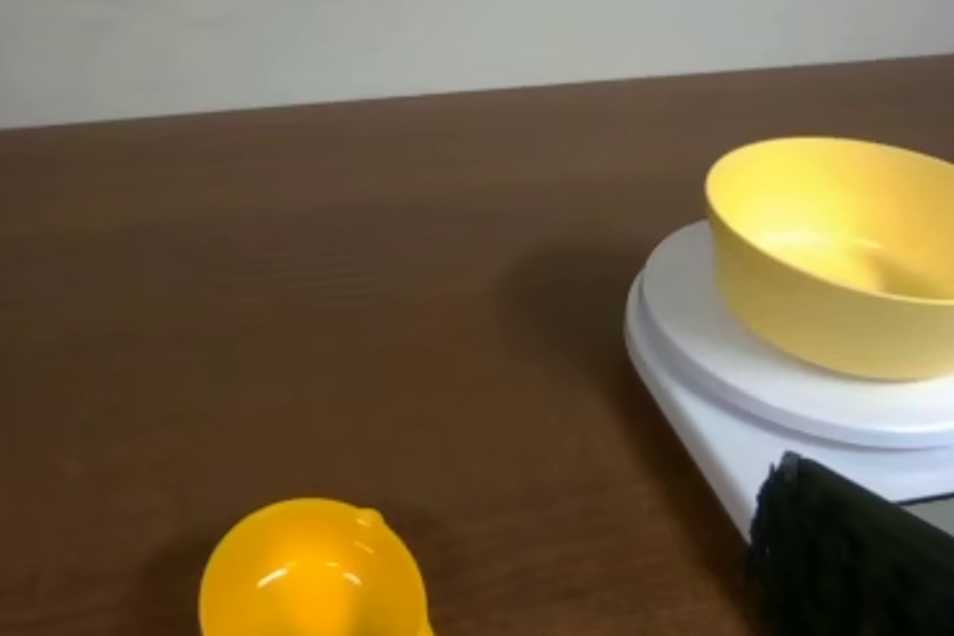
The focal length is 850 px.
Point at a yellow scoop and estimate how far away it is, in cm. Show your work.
Location: (314, 598)
Edges: (204, 581), (420, 581)
Apparent size = 420 - 204 = 216 px
Real size ~ 6.3 cm
Depth = focal length * real size / apparent size = 850 * 6.3 / 216 = 24.8 cm
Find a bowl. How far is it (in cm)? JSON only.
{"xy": [887, 256], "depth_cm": 36.2}
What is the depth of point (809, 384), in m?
0.306
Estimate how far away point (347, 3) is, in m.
0.602
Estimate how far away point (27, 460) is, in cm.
33.2
